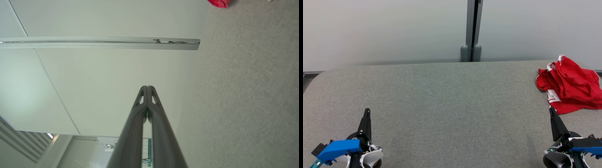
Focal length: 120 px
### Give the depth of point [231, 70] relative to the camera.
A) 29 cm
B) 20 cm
B) 20 cm

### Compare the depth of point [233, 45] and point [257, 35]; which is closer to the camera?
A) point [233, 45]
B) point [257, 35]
B) point [257, 35]

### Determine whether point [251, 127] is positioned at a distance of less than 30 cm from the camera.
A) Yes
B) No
A) Yes

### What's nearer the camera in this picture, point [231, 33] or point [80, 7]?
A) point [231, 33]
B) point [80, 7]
A) point [231, 33]

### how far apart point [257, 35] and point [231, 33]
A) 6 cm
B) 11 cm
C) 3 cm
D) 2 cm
A) 6 cm

